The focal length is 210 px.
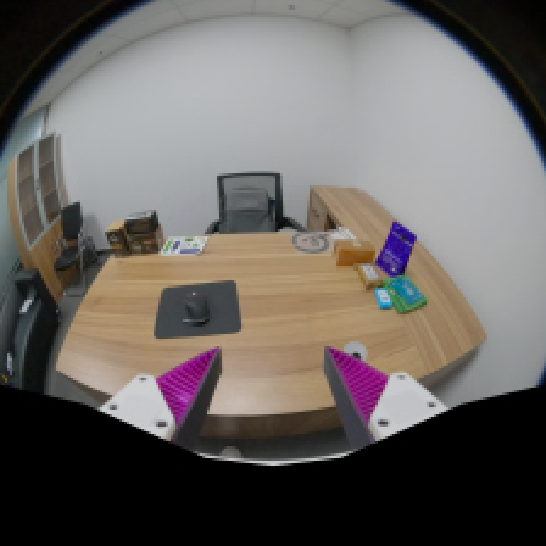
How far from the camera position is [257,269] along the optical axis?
76.4cm

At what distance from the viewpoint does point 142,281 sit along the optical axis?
0.69m

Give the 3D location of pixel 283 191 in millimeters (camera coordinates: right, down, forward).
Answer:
(101, -764, 1921)

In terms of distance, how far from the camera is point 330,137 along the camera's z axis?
1608mm

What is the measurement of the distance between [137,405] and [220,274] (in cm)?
68.0

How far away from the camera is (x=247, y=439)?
0.90 metres

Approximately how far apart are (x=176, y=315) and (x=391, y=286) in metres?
0.71

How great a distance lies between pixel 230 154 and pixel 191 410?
1.95m

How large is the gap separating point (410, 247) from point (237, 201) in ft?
3.22

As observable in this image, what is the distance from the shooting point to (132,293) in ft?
2.08

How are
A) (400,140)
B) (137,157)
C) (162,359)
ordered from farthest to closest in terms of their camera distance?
(137,157), (400,140), (162,359)

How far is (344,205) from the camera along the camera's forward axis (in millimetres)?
1286

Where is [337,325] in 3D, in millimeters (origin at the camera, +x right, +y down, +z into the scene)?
(184, 152, 579)

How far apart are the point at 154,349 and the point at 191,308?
160 millimetres

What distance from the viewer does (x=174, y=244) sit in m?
0.87

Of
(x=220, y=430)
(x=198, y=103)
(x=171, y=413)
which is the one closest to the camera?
(x=171, y=413)

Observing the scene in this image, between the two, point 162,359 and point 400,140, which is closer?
point 162,359

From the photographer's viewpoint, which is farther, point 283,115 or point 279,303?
point 283,115

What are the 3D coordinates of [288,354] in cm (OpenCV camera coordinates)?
(3.9, 20.6, 50.6)

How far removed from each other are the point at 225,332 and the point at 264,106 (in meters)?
1.78

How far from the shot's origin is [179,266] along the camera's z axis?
760mm

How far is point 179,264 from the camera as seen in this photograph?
772 millimetres

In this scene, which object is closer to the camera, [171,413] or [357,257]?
[171,413]
